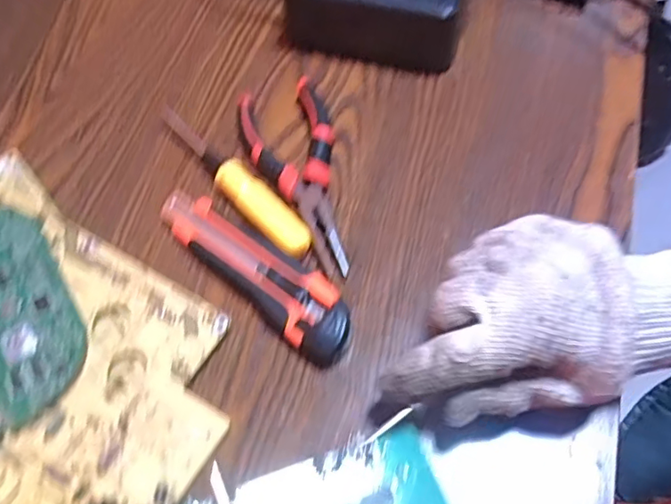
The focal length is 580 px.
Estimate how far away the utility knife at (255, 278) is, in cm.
36.3
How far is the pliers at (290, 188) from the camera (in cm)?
39.0
